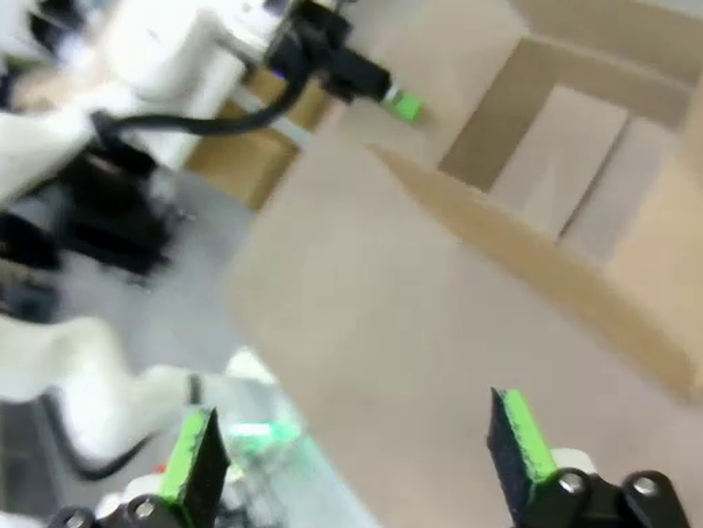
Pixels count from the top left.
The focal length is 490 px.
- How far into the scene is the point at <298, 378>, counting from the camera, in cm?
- It's roughly 70.1 centimetres from the lens.
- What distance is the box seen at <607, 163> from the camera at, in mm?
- Roughly 522 millimetres.
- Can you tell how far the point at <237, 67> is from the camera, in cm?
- I'd say 133.1 centimetres.
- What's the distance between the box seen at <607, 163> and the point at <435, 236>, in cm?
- approx 24.2 centimetres
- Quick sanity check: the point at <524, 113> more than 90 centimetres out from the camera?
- nope
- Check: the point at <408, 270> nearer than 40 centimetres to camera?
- nope
